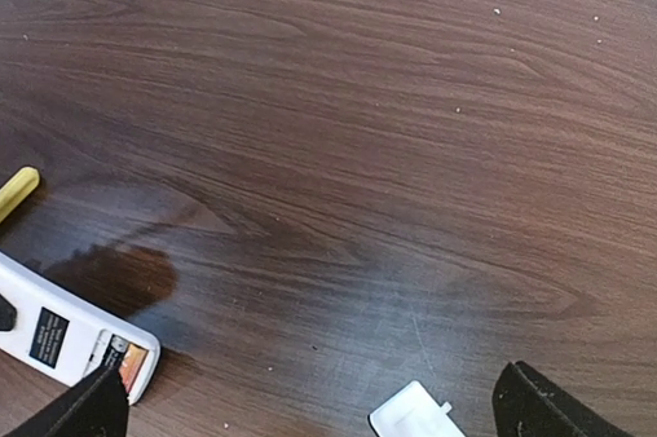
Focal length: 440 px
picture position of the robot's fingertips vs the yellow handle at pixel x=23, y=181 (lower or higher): Lower.
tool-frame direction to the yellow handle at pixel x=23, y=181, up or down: Down.
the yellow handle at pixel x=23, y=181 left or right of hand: Left.
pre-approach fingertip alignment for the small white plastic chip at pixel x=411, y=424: 2.2 in right, then 4.8 in down.
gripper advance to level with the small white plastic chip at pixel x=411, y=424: 2.6 in.
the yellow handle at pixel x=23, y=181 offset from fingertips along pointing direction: 8.0 in.
